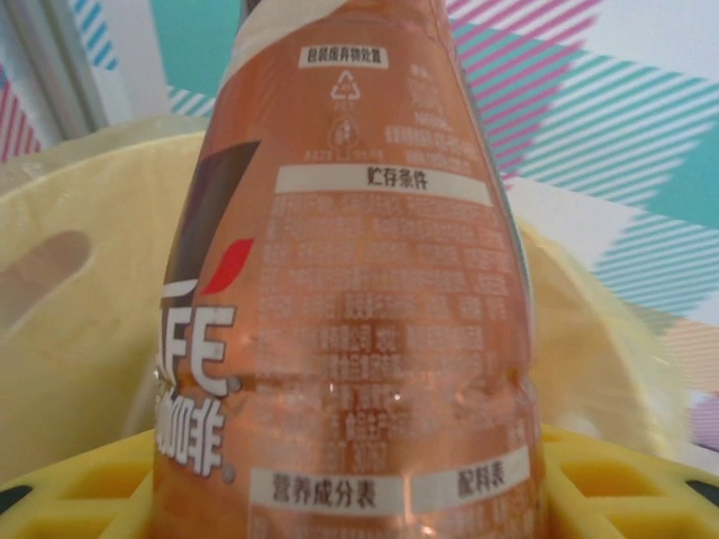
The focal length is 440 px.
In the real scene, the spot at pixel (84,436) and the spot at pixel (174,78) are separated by 10 inches, point to point.
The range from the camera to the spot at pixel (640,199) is 12 inches.
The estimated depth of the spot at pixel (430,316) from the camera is 2 inches.
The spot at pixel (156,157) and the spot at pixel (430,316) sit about 8 inches from each other.
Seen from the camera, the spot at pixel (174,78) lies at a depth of 12 inches.
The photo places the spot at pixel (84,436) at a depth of 10 inches.
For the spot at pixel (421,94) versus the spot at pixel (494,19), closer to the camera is the spot at pixel (421,94).
